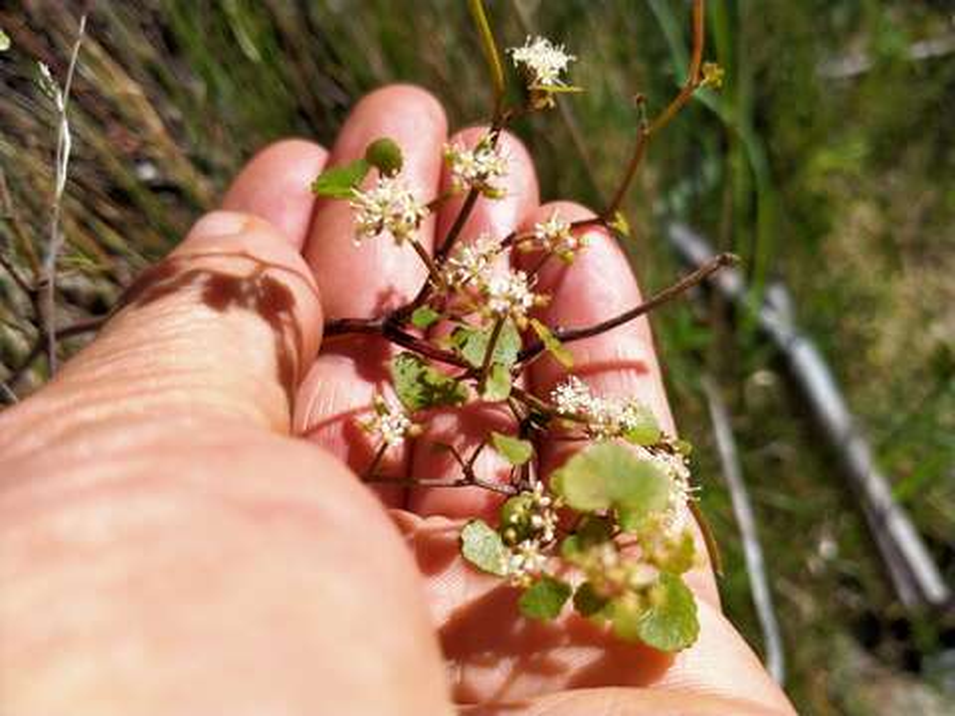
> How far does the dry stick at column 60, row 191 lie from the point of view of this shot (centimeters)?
25.1 cm or so.
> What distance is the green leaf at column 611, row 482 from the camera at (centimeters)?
I'd estimate 23.1 cm.
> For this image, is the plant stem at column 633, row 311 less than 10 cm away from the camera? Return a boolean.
False
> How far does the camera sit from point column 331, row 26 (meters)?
Somewhere near 0.351 m.
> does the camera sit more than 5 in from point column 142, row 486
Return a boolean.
True
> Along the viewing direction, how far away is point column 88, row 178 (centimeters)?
I'd estimate 29.8 cm.
